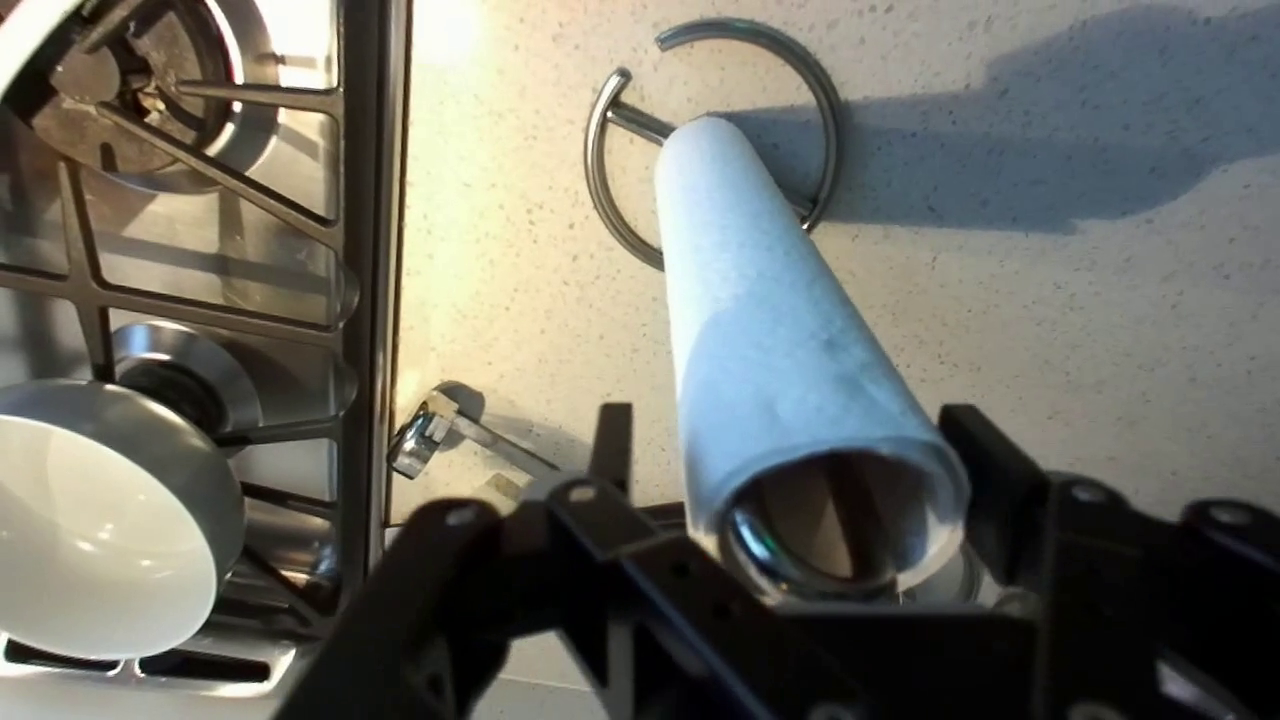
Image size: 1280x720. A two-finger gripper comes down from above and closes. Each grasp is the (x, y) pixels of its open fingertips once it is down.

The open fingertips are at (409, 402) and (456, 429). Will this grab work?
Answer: Yes

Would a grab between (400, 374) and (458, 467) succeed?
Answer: Yes

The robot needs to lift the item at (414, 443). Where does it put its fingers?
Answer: [[398, 403], [459, 438]]

